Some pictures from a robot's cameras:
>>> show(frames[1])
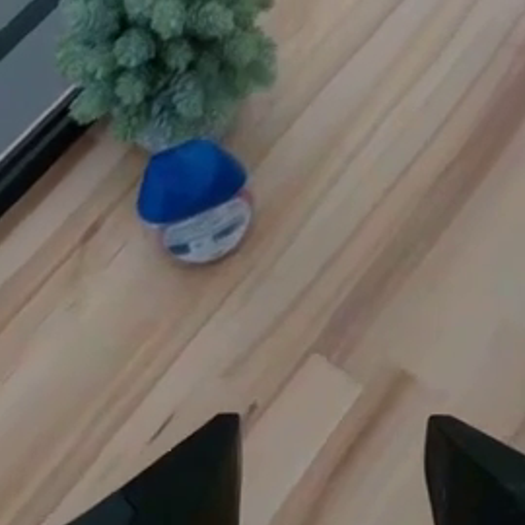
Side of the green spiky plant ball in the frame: left.
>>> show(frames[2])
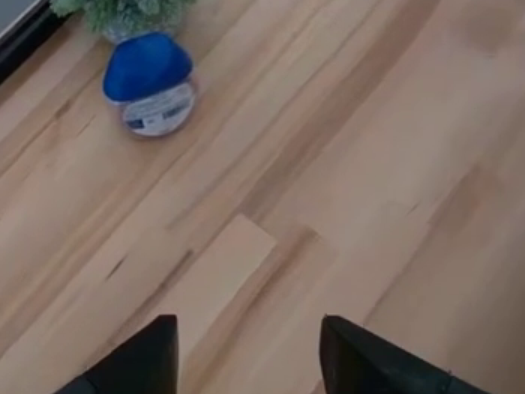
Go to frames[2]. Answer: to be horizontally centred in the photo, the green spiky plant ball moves right.
